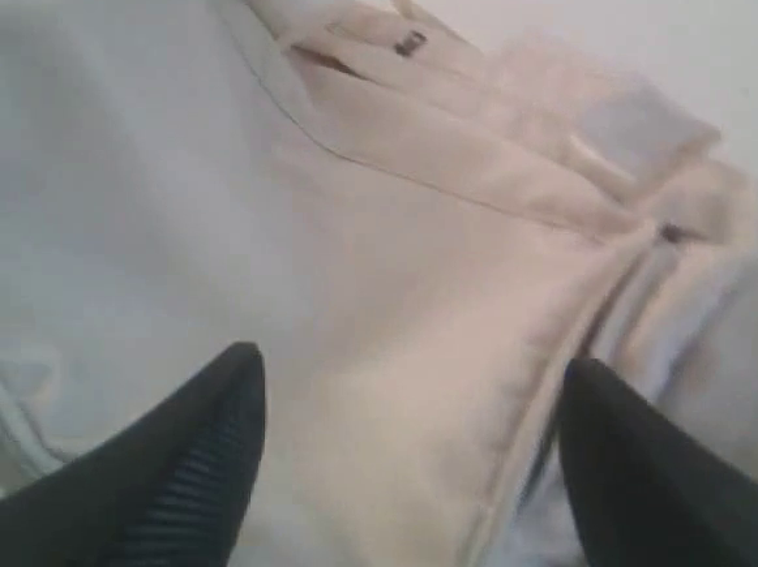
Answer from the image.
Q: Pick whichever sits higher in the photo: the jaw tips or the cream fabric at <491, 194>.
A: the cream fabric at <491, 194>
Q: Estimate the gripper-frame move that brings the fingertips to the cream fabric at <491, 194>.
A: 45 millimeters to the right / 35 millimeters down / 235 millimeters forward
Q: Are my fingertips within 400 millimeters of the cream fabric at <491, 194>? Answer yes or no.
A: yes
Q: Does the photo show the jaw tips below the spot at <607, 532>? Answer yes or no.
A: no
